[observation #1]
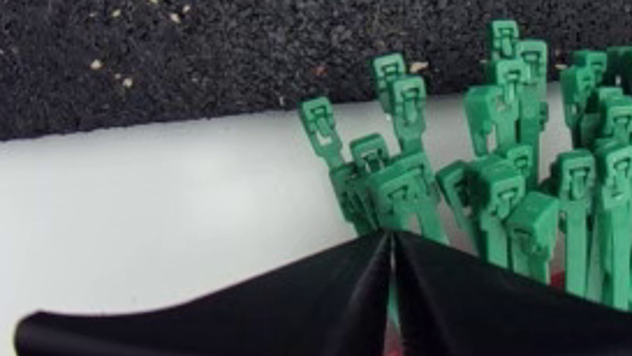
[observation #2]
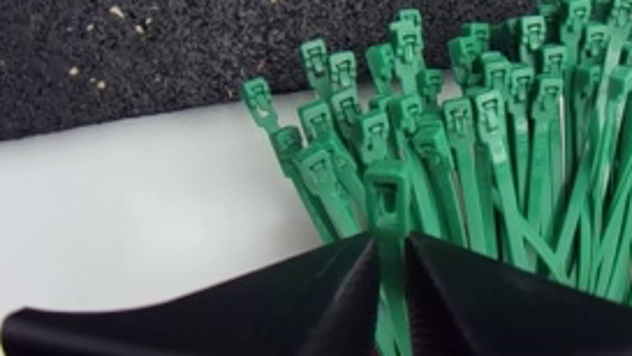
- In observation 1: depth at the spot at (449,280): 7.3 centimetres.
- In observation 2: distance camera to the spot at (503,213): 15.6 centimetres.
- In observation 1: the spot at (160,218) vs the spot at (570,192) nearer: The spot at (570,192).
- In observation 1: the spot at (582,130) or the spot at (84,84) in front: The spot at (582,130).
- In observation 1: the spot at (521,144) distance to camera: 11.3 centimetres.
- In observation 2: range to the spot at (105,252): 21.3 centimetres.
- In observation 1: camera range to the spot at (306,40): 16.9 centimetres.
